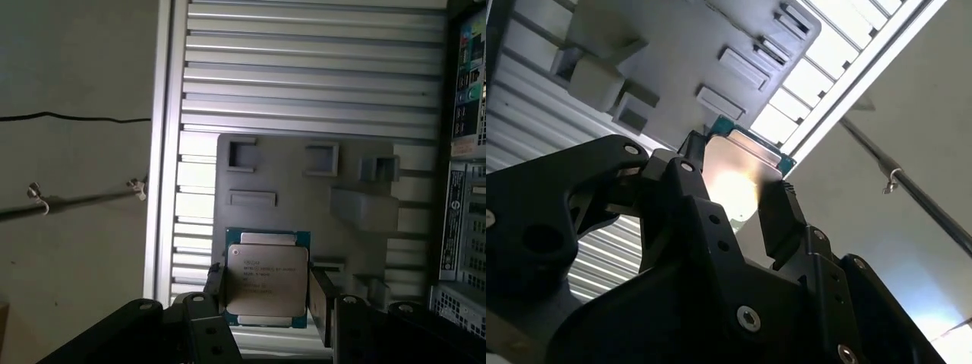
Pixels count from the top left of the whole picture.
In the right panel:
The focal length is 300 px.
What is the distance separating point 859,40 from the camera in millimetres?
327

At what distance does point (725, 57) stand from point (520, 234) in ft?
0.96

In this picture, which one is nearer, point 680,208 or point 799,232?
point 680,208

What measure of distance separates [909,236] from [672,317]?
183.2cm

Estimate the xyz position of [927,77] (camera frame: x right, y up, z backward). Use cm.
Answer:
(76.0, 40.0, -114.9)

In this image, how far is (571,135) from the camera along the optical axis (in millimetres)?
372

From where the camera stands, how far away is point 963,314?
2.02 m

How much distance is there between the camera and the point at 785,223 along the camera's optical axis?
13.0 cm

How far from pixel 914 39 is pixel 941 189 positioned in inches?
29.42

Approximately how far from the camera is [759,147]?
140 millimetres

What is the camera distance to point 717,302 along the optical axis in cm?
6.2

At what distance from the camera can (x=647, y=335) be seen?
0.193 ft

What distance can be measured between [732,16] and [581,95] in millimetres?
180

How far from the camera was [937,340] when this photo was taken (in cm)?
217.9

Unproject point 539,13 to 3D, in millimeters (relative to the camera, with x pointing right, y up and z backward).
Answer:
(-190, 169, -301)

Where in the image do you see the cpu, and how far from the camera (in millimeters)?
[741,176], 148 millimeters

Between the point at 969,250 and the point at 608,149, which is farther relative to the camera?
the point at 969,250

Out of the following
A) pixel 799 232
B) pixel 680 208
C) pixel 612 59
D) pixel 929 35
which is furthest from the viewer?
pixel 929 35
